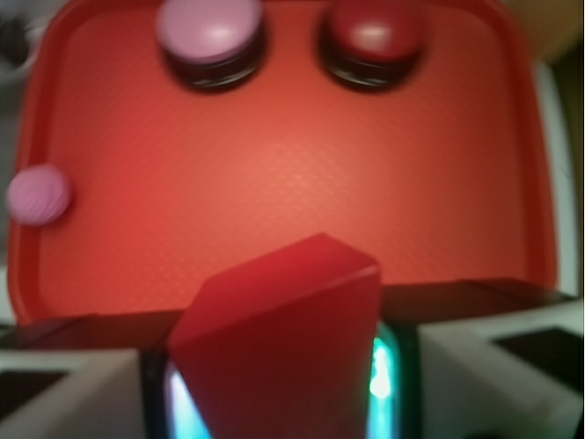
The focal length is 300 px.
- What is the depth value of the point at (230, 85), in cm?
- 23 centimetres
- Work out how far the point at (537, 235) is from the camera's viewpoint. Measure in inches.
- 8 inches
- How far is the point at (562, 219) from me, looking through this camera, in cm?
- 22 centimetres
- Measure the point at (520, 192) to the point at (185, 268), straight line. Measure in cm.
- 26 centimetres
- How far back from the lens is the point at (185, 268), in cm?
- 22 centimetres
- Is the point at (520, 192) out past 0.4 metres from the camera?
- nope
